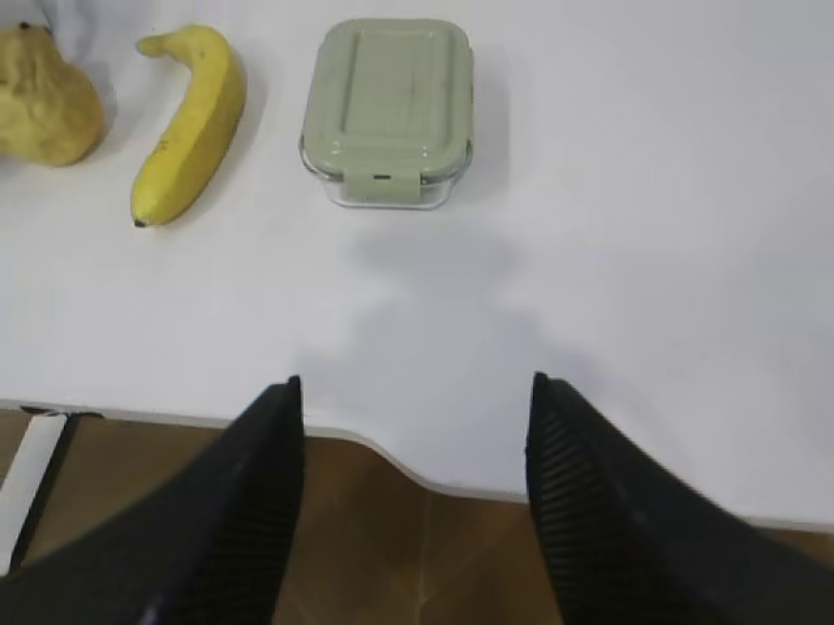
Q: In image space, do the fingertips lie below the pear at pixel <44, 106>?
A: yes
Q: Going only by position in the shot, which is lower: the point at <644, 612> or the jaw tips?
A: the point at <644, 612>
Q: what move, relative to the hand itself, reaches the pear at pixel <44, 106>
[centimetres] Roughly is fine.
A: 23 cm to the left; 1 cm up; 33 cm forward
